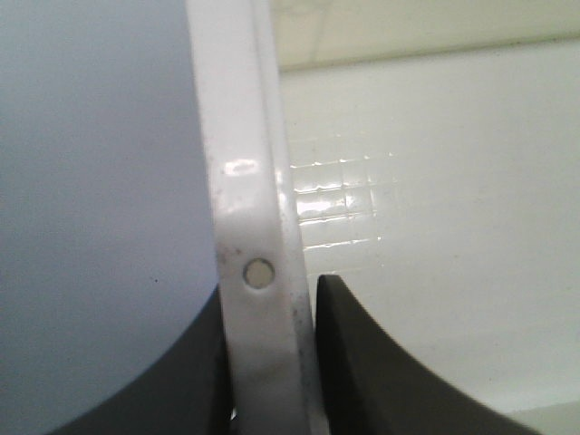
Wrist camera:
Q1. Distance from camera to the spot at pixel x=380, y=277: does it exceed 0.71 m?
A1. Nope.

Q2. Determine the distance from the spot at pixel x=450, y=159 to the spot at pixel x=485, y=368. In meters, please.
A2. Approximately 0.138 m.

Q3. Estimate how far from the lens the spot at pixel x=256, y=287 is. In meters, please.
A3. Approximately 0.087 m.

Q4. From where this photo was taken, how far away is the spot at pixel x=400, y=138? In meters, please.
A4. Approximately 0.311 m.

